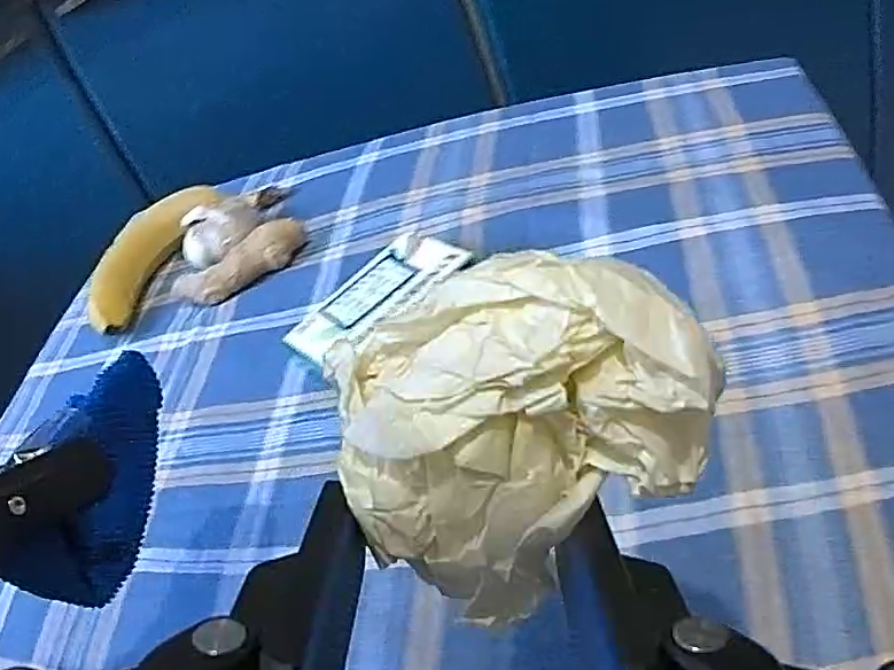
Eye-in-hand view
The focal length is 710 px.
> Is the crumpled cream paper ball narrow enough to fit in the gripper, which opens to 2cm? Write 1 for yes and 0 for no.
0
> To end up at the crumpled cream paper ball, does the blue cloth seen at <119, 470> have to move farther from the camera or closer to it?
closer
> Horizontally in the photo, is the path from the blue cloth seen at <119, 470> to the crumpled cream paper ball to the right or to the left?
right
